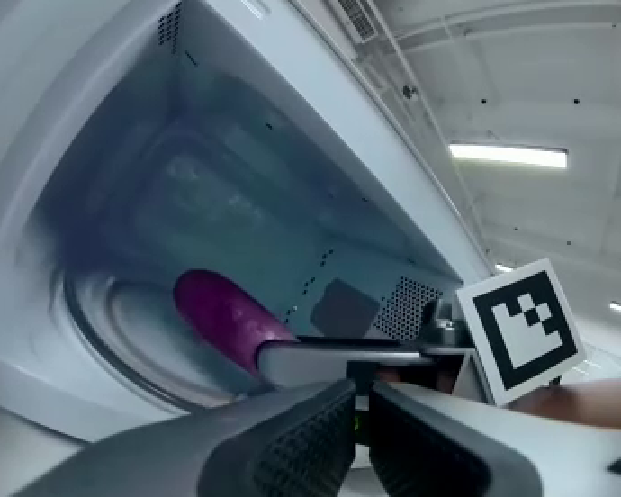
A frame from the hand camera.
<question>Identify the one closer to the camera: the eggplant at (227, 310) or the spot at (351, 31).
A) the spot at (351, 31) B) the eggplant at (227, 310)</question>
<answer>B</answer>
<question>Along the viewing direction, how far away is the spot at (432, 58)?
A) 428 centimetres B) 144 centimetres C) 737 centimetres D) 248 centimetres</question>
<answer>D</answer>
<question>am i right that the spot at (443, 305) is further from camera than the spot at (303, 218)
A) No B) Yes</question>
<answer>A</answer>
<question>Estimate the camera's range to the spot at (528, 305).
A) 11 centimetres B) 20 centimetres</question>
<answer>A</answer>
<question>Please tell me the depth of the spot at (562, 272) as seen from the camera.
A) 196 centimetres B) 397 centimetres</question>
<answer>B</answer>
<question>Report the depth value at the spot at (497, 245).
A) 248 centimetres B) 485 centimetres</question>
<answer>B</answer>
